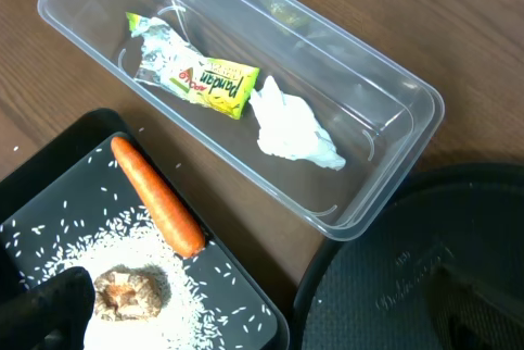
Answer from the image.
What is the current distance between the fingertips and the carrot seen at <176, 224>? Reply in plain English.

Estimated at 227 millimetres.

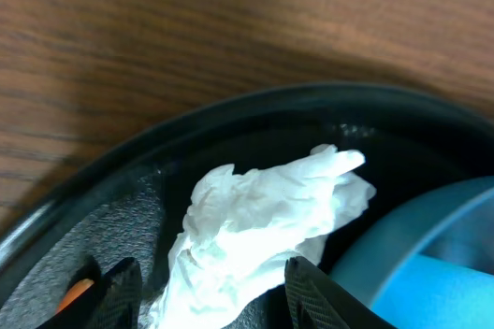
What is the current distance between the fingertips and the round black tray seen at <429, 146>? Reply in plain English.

Estimated at 126 millimetres.

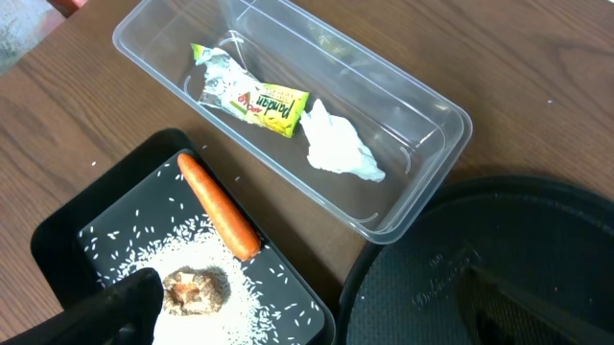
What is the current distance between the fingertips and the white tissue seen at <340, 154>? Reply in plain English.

Estimated at 227 millimetres.

